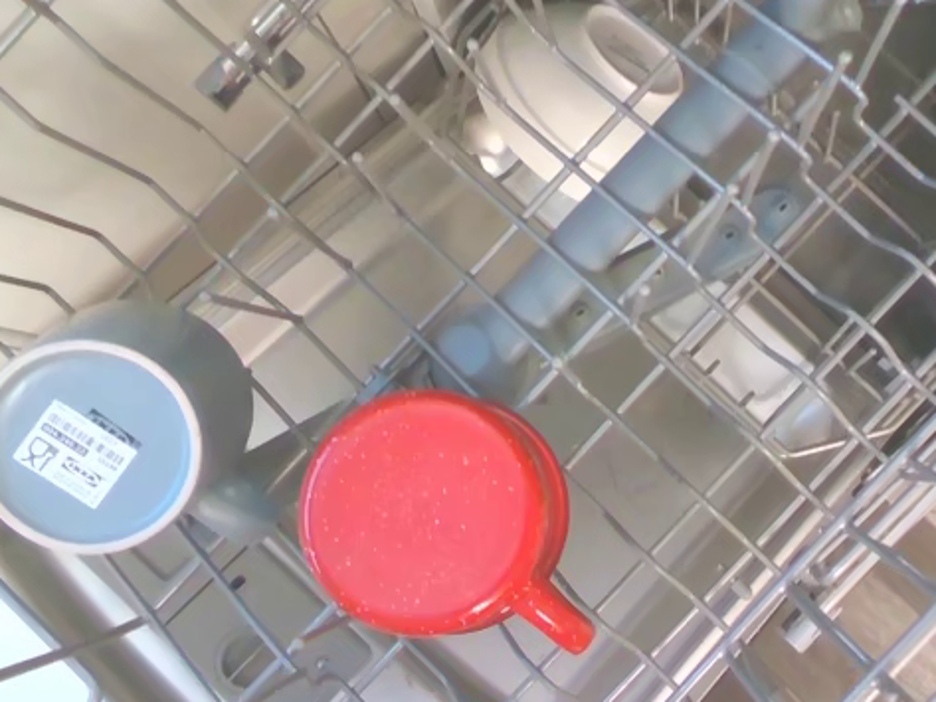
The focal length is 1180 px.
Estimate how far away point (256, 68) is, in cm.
55.8
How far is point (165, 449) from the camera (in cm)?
41.3
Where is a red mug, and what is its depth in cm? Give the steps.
Pixel: (436, 515)
Edges: (440, 634), (463, 396)
Size in pixels = sqrt((463 - 440)^2 + (634 - 396)^2) = 239 px
Actual size ≈ 7.5 cm
Depth = focal length * actual size / size in pixels = 1180 * 7.5 / 239 = 37.0 cm
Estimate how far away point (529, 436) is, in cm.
40.0
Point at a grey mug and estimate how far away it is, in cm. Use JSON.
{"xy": [101, 426], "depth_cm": 41.1}
